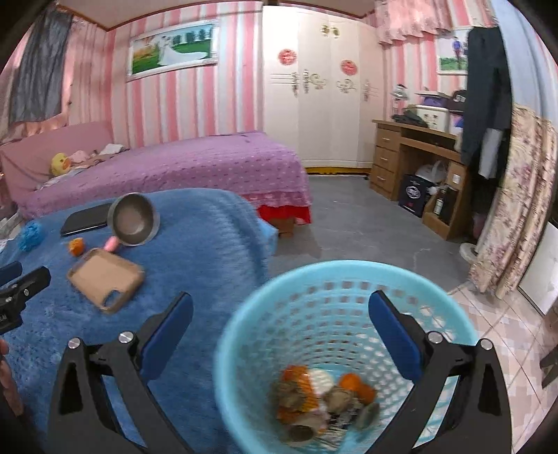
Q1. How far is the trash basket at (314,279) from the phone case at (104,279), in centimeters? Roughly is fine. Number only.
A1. 27

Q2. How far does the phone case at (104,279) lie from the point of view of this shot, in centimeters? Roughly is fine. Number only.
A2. 20

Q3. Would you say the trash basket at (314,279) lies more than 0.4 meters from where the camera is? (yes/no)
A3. No.

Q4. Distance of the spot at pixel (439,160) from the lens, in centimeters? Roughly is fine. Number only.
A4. 132

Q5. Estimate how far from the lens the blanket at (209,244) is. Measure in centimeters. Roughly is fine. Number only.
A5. 29

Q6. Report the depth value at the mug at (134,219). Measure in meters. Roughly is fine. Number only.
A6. 0.30

